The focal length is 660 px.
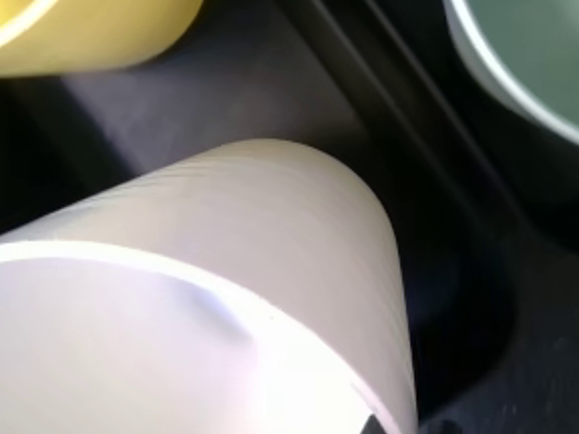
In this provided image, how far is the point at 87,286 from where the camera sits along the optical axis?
0.133 meters

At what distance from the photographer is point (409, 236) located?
17.5cm

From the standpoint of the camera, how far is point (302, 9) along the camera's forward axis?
17.2 cm

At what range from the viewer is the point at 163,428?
0.132m

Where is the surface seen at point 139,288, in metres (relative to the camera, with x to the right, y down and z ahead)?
(-0.030, 0.015, 0.144)

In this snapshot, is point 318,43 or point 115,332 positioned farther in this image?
point 318,43

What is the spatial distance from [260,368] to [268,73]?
7.6 centimetres

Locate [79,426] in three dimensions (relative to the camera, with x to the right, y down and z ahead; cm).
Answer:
(-3.6, 3.7, 12.3)

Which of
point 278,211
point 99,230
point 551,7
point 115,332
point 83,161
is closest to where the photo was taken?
point 99,230

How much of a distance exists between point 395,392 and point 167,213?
3.7 cm

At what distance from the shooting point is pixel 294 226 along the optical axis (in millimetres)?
102

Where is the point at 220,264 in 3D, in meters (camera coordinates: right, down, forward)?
(-0.007, 0.005, 0.076)

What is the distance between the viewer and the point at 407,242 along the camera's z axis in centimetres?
17.6

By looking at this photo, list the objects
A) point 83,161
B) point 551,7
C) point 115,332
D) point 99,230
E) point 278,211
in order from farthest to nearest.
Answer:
point 83,161 > point 551,7 > point 115,332 > point 278,211 > point 99,230

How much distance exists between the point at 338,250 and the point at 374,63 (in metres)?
0.081

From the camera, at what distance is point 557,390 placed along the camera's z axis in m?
0.176

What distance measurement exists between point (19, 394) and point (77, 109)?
8.8 cm

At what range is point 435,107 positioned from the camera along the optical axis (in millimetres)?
170

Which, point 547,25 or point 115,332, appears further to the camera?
point 547,25

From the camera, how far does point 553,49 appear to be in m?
0.161

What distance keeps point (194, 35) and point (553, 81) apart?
3.70 inches

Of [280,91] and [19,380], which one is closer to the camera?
[19,380]

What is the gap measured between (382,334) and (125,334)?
0.210 ft
